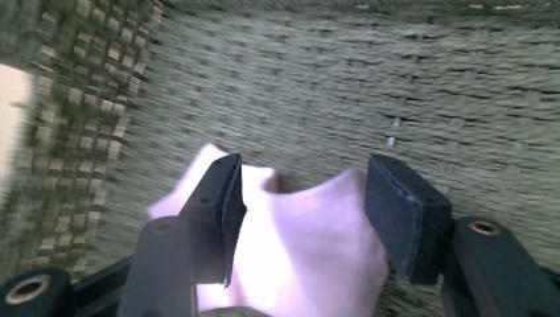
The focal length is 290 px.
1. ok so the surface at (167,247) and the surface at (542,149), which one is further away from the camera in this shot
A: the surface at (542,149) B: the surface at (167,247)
A
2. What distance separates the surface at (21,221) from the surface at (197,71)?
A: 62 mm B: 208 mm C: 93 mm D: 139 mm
D
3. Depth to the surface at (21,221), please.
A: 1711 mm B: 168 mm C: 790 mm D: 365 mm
B
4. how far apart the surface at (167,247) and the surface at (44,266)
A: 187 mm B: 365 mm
A
